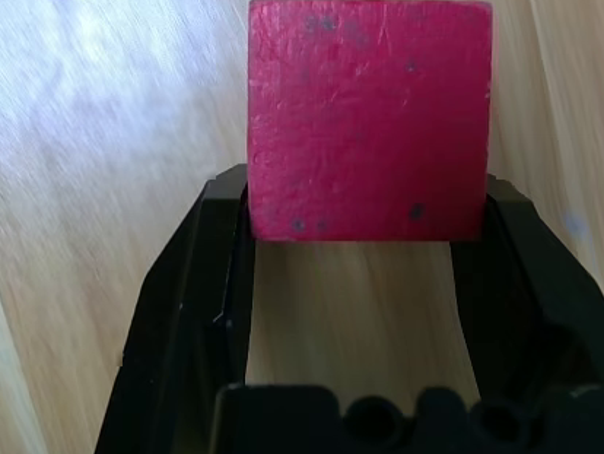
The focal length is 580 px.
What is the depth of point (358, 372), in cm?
14.1
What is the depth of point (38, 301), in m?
0.13
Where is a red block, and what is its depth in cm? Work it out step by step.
Position in the image: (369, 91)
Edge pixels: (248, 119), (488, 119)
Apparent size = 488 - 248 = 240 px
Physical size ≈ 4.0 cm
Depth = focal length * physical size / apparent size = 580 * 4.0 / 240 = 9.7 cm
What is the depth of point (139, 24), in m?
0.13
